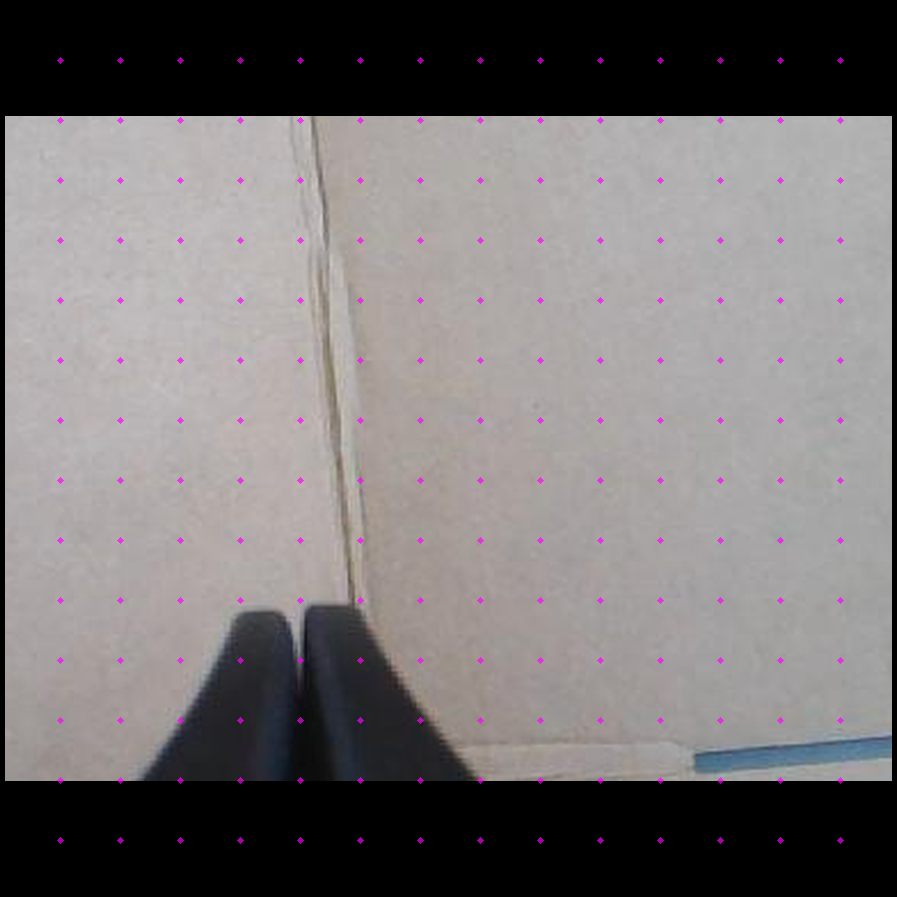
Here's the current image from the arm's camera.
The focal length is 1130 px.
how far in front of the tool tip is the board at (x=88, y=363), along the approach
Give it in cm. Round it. 15 cm.
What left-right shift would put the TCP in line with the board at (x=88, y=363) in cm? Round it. Left 5 cm.
